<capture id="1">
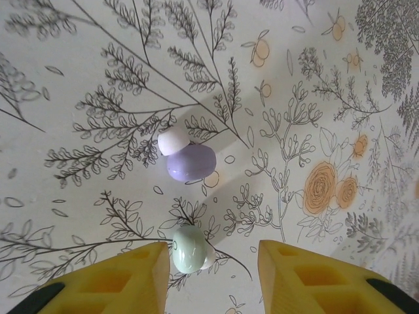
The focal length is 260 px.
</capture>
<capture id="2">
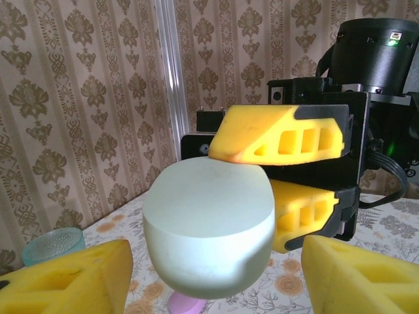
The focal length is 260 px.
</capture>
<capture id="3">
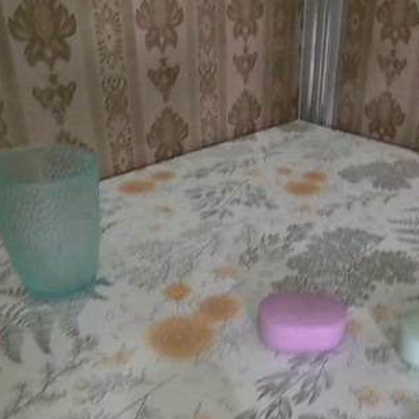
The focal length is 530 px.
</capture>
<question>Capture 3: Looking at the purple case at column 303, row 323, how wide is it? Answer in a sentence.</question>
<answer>The breadth of the purple case at column 303, row 323 is about 5.7 cm.</answer>
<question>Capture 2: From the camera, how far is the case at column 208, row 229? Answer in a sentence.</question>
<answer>Measured from the camera, the case at column 208, row 229 is 6.1 cm away.</answer>
